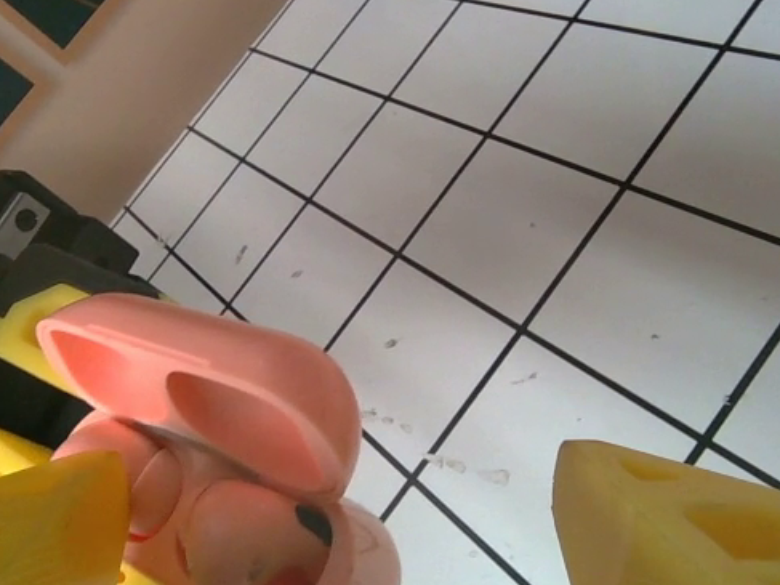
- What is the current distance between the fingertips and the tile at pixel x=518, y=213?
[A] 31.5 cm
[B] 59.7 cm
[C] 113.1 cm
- [A] 31.5 cm
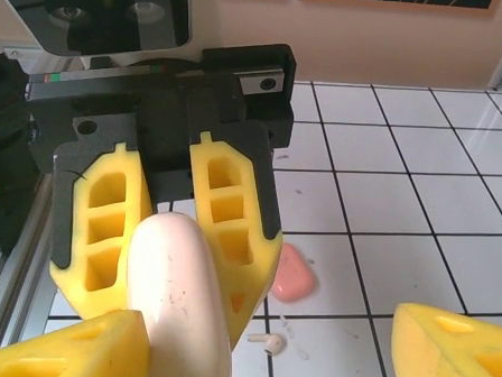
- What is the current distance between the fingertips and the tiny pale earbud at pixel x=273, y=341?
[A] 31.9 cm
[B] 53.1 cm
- [A] 31.9 cm
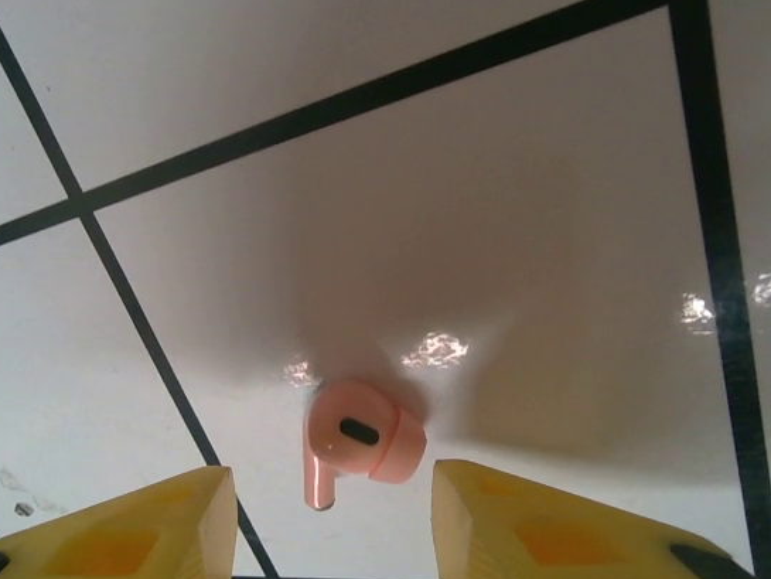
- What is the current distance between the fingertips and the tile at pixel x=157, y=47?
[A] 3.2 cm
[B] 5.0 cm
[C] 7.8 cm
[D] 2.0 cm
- [C] 7.8 cm
